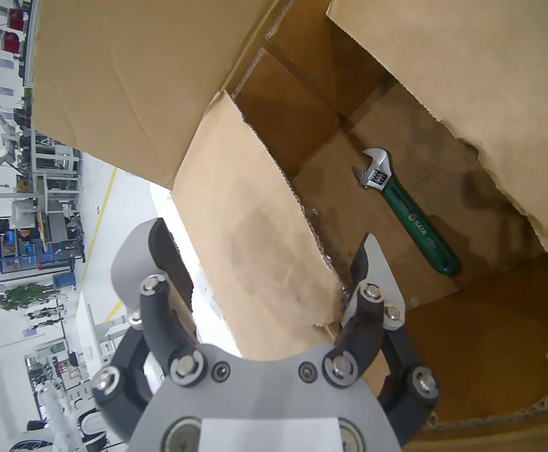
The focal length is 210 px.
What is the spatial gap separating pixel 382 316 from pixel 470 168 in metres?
0.197

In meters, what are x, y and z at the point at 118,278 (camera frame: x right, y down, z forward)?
(-0.059, 0.020, 0.079)

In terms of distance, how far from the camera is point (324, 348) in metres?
0.063

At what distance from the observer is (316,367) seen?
0.192ft

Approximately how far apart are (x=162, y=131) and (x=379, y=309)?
19.0cm

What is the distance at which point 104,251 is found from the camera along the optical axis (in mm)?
2969

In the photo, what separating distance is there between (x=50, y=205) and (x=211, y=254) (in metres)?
5.309

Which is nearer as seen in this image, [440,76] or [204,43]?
[440,76]

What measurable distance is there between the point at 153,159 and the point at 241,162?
100 mm

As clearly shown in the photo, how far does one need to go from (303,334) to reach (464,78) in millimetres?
147

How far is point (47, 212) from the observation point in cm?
350.2

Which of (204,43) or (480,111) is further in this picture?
(204,43)

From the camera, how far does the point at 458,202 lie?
18.6cm

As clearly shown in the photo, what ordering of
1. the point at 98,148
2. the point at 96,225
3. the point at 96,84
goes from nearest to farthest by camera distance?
the point at 96,84 → the point at 98,148 → the point at 96,225

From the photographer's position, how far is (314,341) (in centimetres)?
11.1

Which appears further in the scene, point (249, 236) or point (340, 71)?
point (340, 71)

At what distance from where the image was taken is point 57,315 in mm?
4487

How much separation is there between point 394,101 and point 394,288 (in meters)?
0.216

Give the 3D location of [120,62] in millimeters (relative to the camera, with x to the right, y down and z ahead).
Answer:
(-98, -111, 127)

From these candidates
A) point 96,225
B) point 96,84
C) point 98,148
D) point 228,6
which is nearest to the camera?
point 228,6

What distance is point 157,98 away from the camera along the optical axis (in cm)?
14.6

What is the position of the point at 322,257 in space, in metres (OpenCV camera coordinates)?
(0.027, 0.014, 0.100)

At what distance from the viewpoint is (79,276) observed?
165.66 inches
